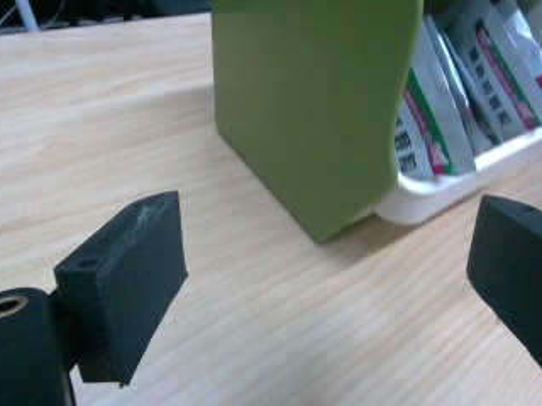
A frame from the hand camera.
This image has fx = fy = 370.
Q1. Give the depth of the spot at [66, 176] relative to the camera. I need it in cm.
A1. Around 21.5 cm

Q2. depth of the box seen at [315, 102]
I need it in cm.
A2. Around 15.0 cm

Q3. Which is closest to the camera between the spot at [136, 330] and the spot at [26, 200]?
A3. The spot at [136, 330]

